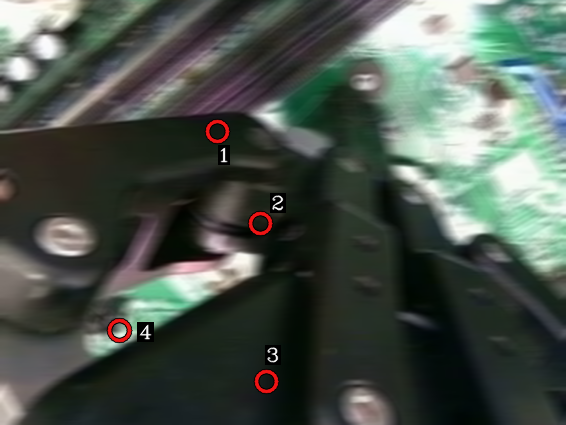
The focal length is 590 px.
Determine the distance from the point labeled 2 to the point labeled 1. 2.0 centimetres.
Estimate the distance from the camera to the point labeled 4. 19.5 centimetres.
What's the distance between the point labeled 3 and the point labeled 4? 13.5 centimetres.
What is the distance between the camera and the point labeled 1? 11.0 centimetres.
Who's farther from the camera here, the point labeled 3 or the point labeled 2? The point labeled 2.
